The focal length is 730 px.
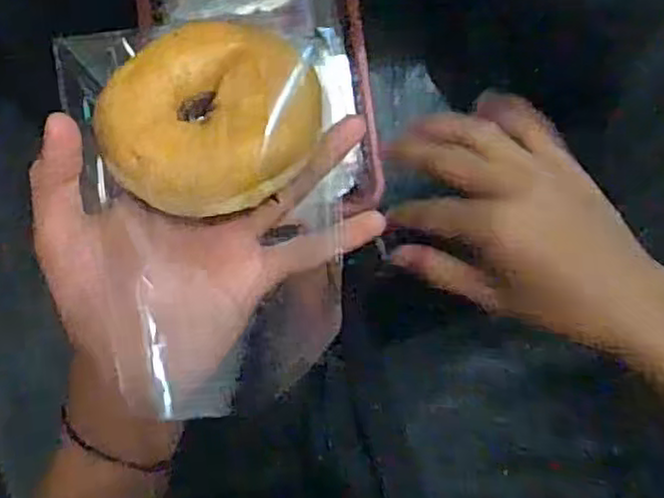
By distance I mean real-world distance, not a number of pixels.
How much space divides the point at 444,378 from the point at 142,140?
26.2 cm

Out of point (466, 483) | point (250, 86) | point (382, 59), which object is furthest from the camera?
point (382, 59)

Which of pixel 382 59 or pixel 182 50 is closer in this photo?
pixel 182 50

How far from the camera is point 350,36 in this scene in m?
0.660

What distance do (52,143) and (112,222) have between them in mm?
45

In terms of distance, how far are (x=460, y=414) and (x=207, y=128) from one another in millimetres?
258

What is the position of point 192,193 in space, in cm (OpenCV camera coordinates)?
(-5.6, -2.2, 28.7)

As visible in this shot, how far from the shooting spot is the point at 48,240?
272 millimetres

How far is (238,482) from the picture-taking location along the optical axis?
0.452 metres

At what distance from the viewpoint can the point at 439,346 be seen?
46.6 cm

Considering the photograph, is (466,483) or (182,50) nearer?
(182,50)

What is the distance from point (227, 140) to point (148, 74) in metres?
0.047

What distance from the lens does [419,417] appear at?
0.462 metres

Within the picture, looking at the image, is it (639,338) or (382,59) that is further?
(382,59)

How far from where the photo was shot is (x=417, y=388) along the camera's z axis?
0.465 metres

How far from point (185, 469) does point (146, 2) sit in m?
0.411

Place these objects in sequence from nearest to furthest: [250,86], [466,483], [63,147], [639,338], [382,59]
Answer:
[63,147]
[250,86]
[639,338]
[466,483]
[382,59]

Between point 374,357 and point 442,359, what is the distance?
4.1cm

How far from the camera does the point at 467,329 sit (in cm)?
46.5

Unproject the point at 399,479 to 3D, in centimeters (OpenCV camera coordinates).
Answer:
(3.8, 13.7, 45.7)

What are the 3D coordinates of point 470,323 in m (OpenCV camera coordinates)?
(0.081, 0.044, 0.464)

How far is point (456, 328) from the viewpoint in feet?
1.527

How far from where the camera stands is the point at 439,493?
1.486 ft
